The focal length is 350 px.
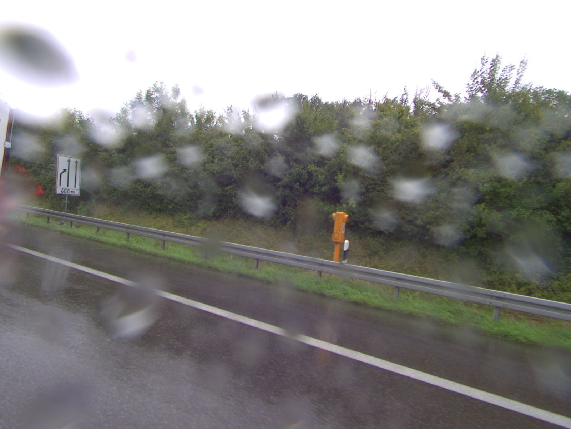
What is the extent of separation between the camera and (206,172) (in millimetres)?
16502

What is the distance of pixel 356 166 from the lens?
14.1 meters

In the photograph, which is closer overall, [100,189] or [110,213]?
[110,213]

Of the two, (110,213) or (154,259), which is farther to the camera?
(110,213)

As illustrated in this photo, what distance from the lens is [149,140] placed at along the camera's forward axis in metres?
19.6

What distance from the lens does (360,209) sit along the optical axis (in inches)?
507

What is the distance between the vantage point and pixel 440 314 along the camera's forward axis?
741 cm

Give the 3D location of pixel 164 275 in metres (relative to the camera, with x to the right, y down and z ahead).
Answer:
(-4.17, 2.01, 11.92)

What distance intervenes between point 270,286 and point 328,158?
6904 millimetres

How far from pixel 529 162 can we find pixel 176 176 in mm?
14487

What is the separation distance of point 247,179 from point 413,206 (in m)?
7.34

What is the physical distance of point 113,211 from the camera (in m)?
20.6

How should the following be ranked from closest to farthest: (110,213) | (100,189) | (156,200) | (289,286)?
1. (289,286)
2. (156,200)
3. (110,213)
4. (100,189)

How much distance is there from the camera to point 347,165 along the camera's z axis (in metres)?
13.0

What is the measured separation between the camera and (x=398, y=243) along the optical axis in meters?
12.4

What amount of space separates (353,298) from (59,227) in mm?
13698

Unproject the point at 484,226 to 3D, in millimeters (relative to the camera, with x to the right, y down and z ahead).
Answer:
(6193, 378, 11207)

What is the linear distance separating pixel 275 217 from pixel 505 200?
8264 mm

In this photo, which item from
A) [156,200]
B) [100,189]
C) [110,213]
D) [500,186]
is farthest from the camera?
[100,189]

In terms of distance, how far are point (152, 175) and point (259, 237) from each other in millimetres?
7441

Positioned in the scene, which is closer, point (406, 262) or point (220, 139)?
point (406, 262)

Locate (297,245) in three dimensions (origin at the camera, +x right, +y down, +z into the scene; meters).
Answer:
(0.46, 1.15, 13.62)

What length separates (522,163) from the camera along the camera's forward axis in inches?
386
